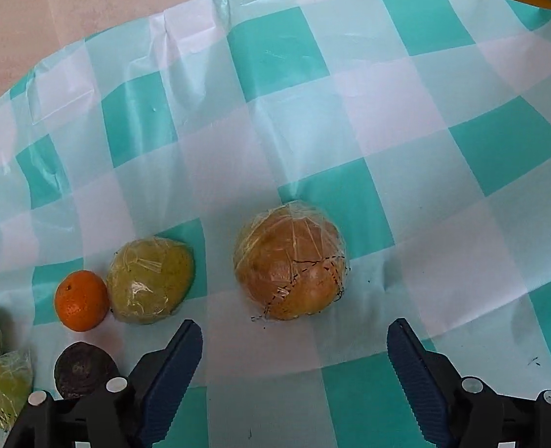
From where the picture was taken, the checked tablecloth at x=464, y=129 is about 148 mm away.
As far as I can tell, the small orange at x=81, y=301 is 156 mm from the camera.
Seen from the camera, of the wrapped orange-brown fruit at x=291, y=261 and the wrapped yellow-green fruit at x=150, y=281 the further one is the wrapped yellow-green fruit.
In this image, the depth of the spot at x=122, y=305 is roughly 160 mm.
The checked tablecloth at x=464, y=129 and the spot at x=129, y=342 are 240 mm apart.
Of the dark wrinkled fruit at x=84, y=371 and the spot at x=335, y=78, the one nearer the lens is the dark wrinkled fruit at x=84, y=371.
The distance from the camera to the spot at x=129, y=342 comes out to 157 mm.
